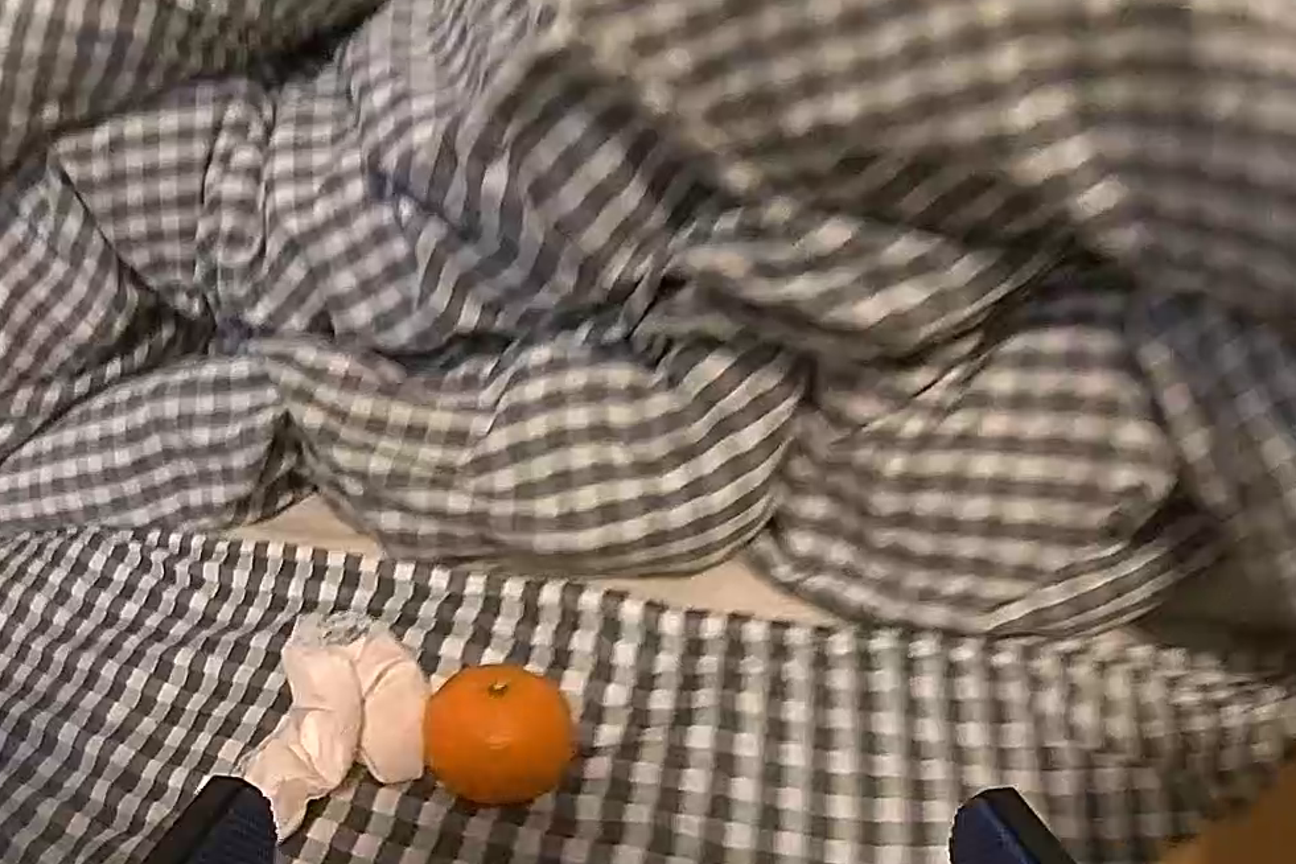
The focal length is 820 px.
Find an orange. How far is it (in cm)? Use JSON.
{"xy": [496, 723], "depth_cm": 28.1}
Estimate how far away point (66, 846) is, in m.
0.26
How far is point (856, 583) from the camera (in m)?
0.36
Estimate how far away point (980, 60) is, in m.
0.21
